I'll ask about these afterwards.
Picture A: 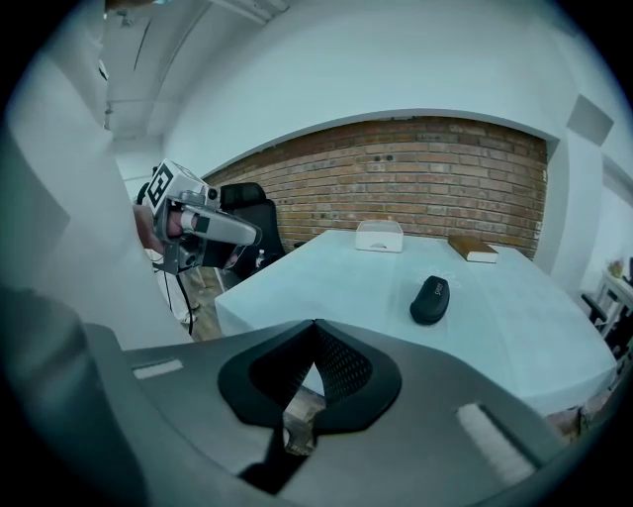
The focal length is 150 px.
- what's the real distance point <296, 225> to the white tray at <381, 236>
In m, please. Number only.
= 0.781
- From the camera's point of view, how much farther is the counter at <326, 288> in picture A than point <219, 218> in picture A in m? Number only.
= 0.264
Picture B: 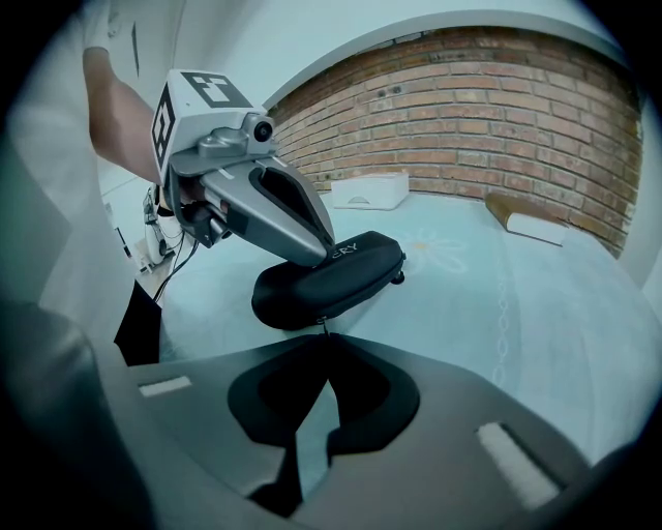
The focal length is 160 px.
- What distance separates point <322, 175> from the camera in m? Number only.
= 0.900
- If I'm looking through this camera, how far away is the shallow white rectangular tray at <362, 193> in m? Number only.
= 0.421
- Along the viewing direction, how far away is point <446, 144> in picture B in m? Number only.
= 0.424
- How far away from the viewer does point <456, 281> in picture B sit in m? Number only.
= 0.152
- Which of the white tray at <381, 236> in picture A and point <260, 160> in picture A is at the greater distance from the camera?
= point <260, 160> in picture A
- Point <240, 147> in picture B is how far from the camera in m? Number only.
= 0.096
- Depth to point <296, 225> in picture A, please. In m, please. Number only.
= 1.225
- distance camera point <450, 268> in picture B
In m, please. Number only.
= 0.172
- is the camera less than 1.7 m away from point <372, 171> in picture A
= yep
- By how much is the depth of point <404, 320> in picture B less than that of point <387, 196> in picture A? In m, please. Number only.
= 0.692
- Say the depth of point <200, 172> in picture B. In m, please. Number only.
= 0.080
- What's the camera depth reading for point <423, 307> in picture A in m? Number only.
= 0.250
